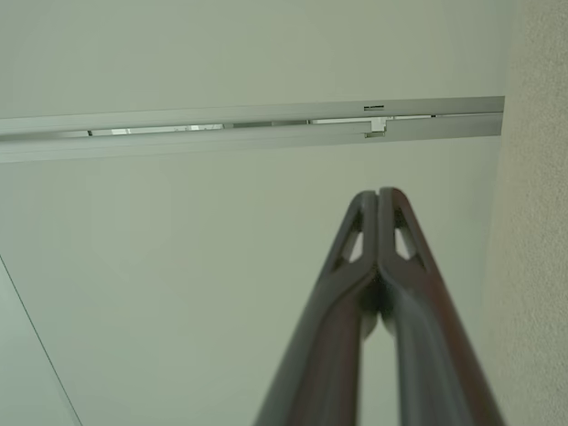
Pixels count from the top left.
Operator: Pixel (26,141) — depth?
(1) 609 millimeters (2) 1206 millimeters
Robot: 1
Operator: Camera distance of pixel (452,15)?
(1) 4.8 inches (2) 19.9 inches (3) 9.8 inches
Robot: 2
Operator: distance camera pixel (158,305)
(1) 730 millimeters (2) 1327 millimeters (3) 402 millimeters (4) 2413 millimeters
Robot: 1
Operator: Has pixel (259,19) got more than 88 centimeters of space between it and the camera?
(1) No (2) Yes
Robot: 1
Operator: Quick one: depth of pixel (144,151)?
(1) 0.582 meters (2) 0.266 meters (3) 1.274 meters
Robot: 1
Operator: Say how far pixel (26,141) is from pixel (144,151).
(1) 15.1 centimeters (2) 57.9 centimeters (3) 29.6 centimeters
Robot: 1
